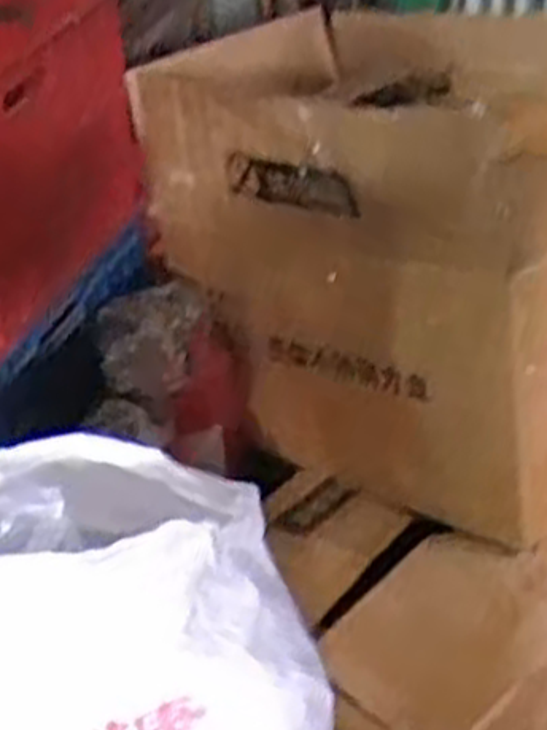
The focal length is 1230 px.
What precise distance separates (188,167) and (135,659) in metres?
0.691

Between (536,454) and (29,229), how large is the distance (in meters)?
0.703

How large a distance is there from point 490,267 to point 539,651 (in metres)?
0.469

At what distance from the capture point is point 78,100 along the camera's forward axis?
5.038ft

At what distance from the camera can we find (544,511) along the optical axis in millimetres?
1581

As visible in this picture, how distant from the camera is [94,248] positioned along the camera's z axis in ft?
5.597

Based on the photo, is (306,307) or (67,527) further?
(306,307)

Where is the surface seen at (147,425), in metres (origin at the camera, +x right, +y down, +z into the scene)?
(-0.155, 0.073, 1.505)

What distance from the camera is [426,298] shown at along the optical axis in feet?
4.761

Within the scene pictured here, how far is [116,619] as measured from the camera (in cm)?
108.3

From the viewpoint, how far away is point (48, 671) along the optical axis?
3.652ft

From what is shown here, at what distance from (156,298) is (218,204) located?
14.8 centimetres

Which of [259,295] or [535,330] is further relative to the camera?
[259,295]

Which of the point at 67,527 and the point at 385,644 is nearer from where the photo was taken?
the point at 67,527

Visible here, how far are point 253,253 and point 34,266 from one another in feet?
0.981

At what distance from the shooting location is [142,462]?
1.167 m

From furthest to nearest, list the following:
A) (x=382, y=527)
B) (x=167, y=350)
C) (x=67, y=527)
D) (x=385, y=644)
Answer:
1. (x=167, y=350)
2. (x=382, y=527)
3. (x=385, y=644)
4. (x=67, y=527)

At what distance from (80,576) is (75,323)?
0.535m

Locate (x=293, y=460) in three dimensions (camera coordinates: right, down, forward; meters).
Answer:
(0.027, 0.133, 1.744)

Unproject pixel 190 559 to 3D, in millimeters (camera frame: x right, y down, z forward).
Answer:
(-70, 161, 1040)

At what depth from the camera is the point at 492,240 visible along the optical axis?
1.410 meters

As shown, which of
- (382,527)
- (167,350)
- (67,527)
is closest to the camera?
(67,527)

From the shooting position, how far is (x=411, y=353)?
1.496m
